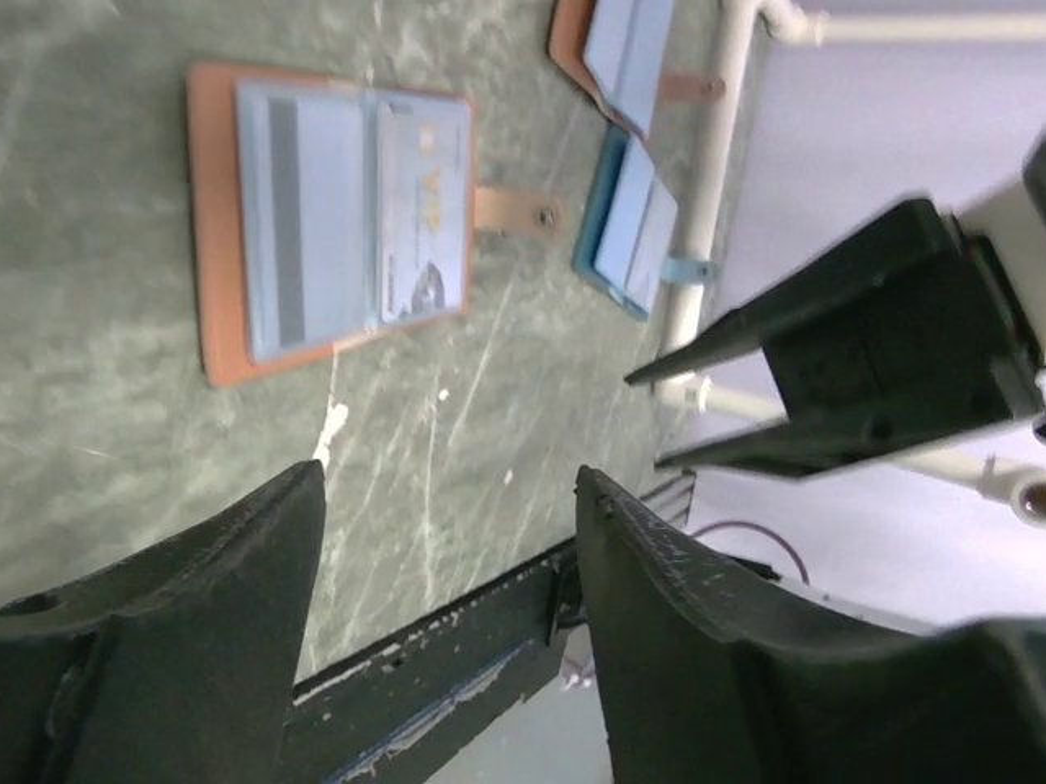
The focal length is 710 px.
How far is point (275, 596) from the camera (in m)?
0.112
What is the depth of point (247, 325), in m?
0.248
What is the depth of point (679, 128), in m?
0.568
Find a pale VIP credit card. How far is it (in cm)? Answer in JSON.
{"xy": [424, 123], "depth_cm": 29.4}
